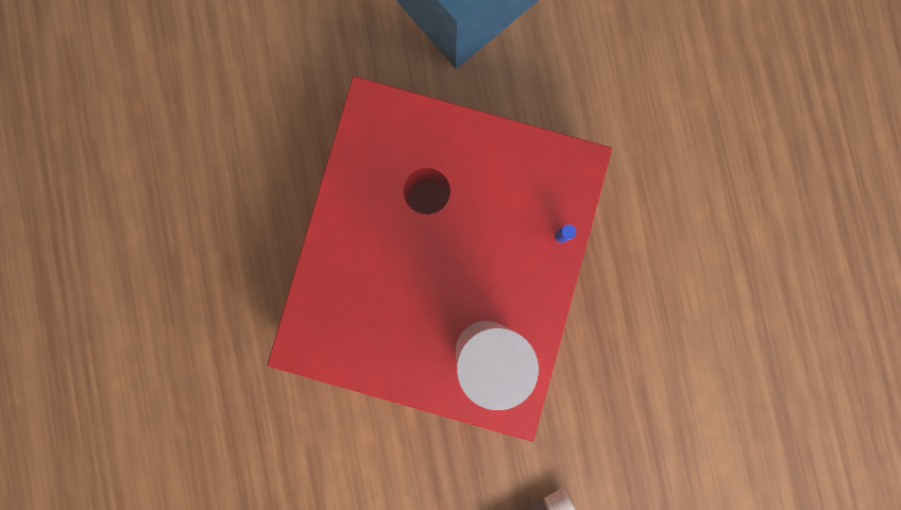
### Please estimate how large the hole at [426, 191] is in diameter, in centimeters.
~2.0 cm

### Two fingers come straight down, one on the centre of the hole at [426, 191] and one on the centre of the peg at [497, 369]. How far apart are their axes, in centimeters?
~7.3 cm

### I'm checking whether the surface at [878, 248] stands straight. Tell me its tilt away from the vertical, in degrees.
~90°

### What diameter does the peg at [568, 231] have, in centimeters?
~0.6 cm

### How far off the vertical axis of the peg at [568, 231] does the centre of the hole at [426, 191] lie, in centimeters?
~6.0 cm

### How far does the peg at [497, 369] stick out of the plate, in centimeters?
~7.0 cm

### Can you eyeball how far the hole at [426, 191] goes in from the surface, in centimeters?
~3.6 cm

